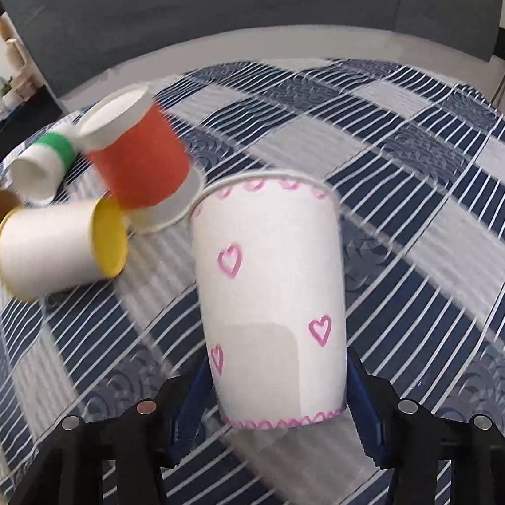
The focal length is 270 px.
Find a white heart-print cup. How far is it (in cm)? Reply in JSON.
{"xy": [265, 230], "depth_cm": 9.0}
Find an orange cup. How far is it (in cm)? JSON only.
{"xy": [124, 134], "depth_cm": 11.5}
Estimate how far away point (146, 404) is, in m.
0.075
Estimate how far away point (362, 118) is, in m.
0.209
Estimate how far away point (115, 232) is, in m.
0.163
